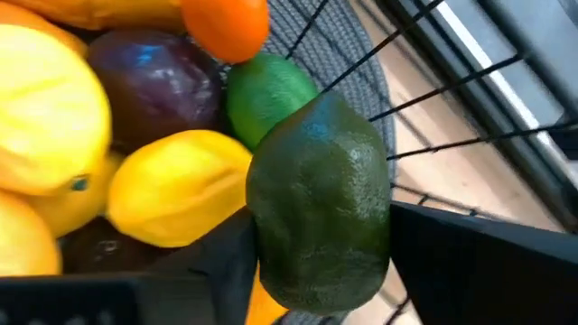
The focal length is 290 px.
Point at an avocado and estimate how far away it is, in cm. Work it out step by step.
Pixel: (318, 203)
Opposite edges: (253, 212), (390, 195)
Size in pixels = sqrt((390 - 253)**2 + (212 - 195)**2) = 138 px
True size ~ 4.3 cm
Distance = focal length * true size / size in pixels = 290 * 4.3 / 138 = 9.0 cm
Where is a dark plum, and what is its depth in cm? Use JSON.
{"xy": [154, 77], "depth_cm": 13.3}
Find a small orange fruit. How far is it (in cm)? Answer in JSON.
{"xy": [226, 25], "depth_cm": 13.3}
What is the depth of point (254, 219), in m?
0.092
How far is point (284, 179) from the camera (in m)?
0.085
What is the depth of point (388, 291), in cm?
22.5
